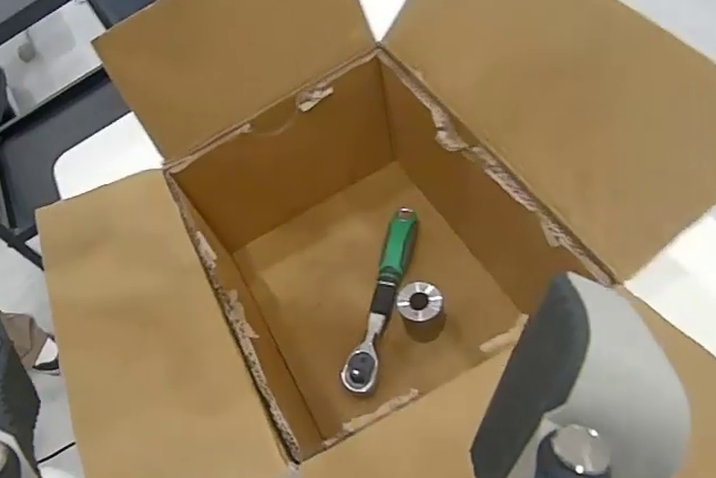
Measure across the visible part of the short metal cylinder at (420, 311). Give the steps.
True size ≈ 5.4 cm
Edges: (420, 281), (420, 341)
Size in pixels = 341 − 281 = 60 px
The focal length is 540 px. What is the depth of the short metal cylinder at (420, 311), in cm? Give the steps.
Depth = focal length × true size ÷ size in pixels = 540 × 5.4 ÷ 60 = 48.6 cm
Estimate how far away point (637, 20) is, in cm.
31.5
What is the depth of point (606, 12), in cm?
32.9
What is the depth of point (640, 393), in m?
0.078
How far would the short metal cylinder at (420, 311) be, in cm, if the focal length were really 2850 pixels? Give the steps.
Depth = focal length × true size ÷ size in pixels = 2850 × 5.4 ÷ 60 = 256.5 cm
